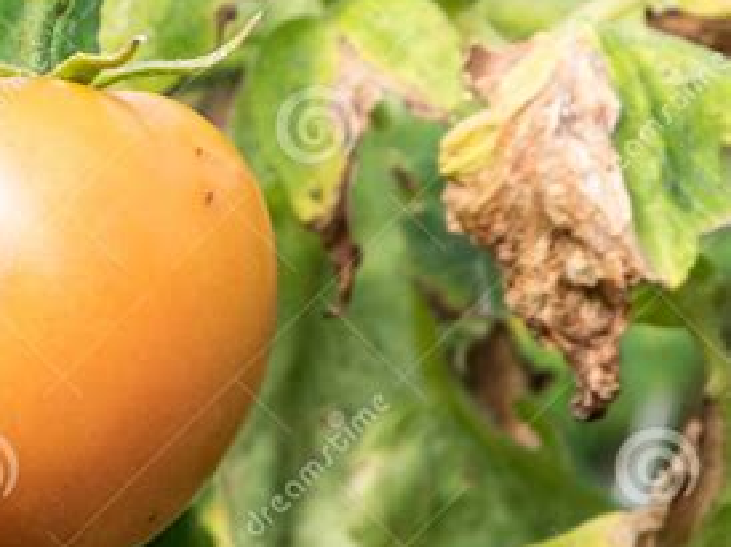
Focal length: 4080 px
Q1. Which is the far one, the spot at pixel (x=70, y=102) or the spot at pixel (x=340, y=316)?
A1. The spot at pixel (x=340, y=316)

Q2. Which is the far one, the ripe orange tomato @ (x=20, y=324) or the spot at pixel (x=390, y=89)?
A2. The spot at pixel (x=390, y=89)

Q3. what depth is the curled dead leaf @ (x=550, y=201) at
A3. 64.2cm

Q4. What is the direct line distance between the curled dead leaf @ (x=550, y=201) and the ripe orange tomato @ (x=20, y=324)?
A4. 13.3cm

